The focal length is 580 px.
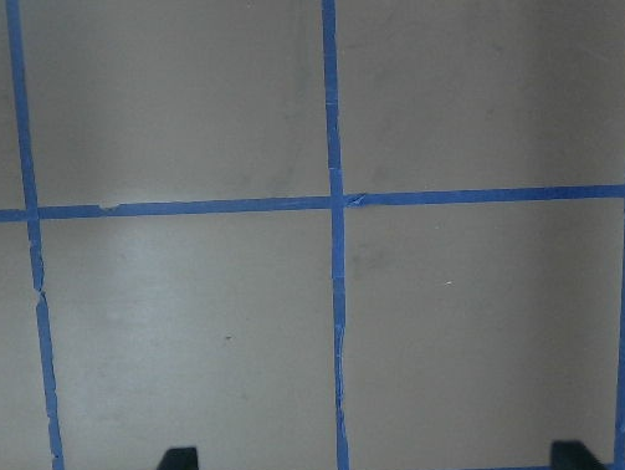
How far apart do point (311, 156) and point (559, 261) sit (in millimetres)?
219

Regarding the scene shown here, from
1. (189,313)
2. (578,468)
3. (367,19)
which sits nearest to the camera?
(578,468)

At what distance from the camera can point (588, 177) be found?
1.496 feet

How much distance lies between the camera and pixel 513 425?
482 millimetres

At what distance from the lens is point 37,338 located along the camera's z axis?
1.567 feet

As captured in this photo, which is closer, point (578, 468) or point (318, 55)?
point (578, 468)

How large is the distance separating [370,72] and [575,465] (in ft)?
1.205

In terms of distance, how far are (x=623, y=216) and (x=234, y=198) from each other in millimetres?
313

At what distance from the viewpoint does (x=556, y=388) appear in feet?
1.567

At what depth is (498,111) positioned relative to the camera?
17.76 inches

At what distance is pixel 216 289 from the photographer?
18.57 inches

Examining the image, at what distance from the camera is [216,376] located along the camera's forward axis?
1.576ft

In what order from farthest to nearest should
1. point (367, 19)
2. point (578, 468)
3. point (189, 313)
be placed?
point (189, 313)
point (367, 19)
point (578, 468)

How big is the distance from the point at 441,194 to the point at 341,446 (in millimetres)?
229

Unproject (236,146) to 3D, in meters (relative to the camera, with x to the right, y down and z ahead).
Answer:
(-0.060, -0.070, 0.458)

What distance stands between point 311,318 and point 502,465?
0.688 feet

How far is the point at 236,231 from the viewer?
46.6cm

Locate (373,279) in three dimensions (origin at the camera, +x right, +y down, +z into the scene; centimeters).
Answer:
(5.0, 3.6, 46.9)

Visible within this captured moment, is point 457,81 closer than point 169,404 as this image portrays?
Yes

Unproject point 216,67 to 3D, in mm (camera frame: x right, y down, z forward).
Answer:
(-74, -129, 451)

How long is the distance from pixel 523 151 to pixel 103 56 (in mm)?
335

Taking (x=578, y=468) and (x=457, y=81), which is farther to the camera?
(x=457, y=81)

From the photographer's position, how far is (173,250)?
0.468m
